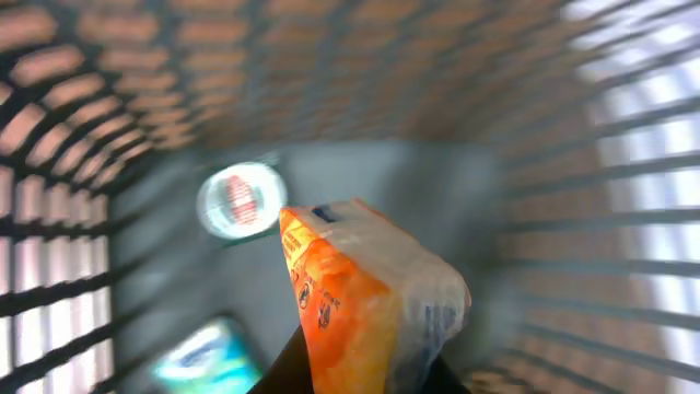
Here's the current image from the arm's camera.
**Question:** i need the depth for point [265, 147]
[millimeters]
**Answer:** 305

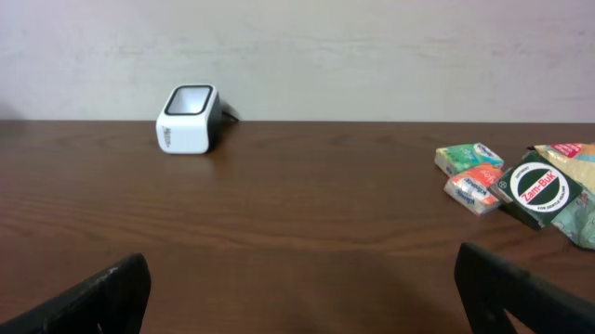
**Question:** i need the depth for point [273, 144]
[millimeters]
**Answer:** 536

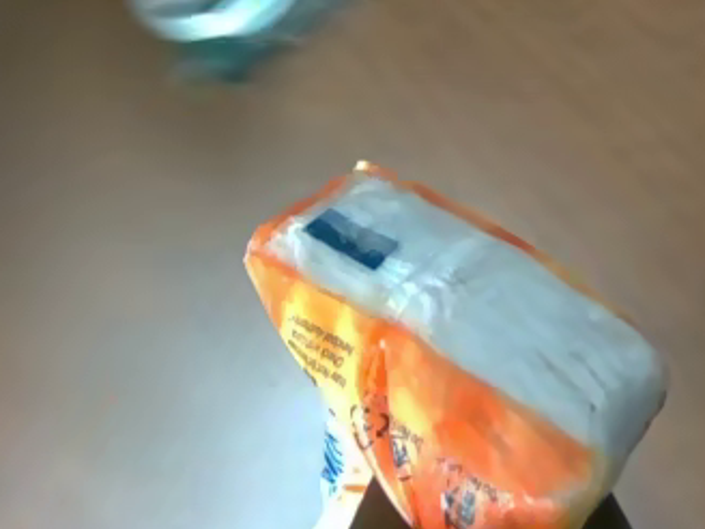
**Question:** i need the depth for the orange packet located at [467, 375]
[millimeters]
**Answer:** 71

